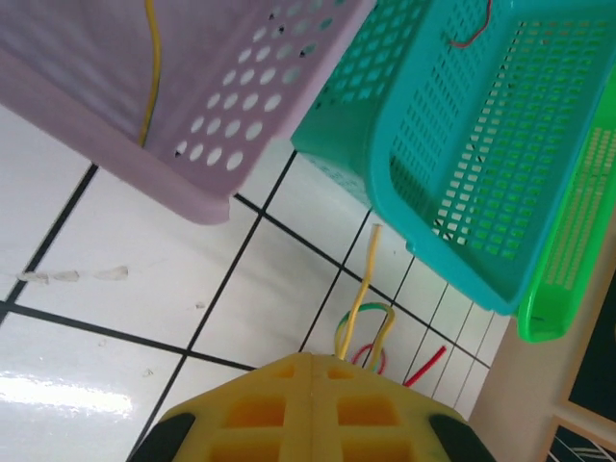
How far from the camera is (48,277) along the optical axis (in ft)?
0.579

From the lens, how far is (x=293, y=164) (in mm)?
259

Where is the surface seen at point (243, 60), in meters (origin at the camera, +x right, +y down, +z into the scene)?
(-0.031, -0.088, 0.192)

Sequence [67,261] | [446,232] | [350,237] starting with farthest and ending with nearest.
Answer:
[446,232] → [350,237] → [67,261]

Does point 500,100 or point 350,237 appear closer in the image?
point 350,237

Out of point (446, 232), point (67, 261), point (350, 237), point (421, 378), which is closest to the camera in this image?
point (67, 261)

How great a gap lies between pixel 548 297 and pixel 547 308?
0.070ft

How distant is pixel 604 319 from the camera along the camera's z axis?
0.644m

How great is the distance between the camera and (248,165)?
0.471ft

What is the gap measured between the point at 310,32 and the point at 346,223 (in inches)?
6.55

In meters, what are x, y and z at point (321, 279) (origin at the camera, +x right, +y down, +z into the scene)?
(0.013, 0.037, 0.307)

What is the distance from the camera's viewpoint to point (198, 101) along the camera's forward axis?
0.652 feet

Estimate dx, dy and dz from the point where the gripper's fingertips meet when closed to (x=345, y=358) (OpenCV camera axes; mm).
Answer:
(35, 82, 259)

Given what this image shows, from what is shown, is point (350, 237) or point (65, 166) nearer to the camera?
point (65, 166)

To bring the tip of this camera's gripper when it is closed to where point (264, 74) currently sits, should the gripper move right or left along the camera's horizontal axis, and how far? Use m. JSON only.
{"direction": "left", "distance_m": 0.021}

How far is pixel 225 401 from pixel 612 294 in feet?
2.629

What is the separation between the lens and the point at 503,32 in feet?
1.308

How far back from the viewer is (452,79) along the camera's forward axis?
36.0 cm

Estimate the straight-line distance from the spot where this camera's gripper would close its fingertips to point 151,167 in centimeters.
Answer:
7.6

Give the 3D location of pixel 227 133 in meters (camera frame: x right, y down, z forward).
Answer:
(-0.034, -0.043, 0.164)

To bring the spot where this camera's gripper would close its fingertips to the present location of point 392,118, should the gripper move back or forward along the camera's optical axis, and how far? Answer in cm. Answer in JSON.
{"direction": "forward", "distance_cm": 5.8}

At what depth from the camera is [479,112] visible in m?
0.386

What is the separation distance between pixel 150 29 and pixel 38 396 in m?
0.186

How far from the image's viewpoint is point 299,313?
0.298 metres

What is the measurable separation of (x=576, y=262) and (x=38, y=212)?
655 millimetres

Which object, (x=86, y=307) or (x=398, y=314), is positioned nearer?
(x=86, y=307)

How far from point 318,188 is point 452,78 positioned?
0.628 ft
